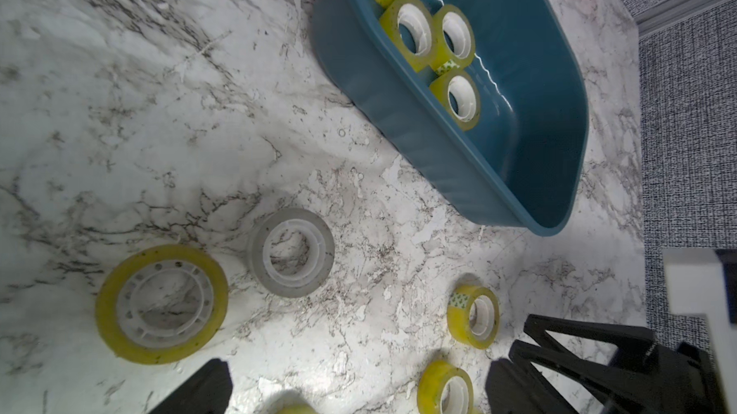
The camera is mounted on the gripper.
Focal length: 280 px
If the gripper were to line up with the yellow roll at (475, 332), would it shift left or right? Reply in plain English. From what I can see, right.
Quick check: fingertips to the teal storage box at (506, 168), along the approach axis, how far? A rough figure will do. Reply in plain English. 0.20 m or so.
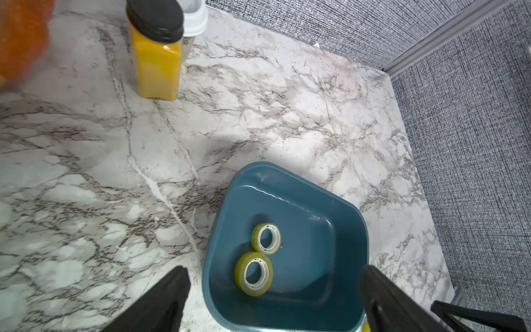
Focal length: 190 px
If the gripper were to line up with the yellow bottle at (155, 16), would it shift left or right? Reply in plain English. From what I can see, left.
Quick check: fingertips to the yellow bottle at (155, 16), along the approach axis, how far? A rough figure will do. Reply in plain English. 0.12 m or so.
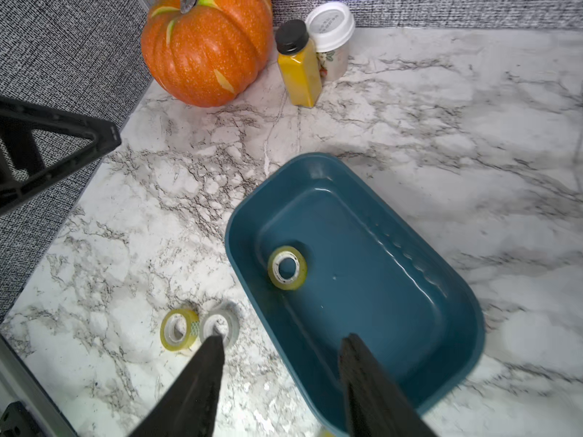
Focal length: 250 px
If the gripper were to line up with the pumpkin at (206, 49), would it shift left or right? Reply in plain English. From what I can see, left.
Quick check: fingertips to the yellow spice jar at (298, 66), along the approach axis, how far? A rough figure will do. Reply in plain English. 0.32 m or so.
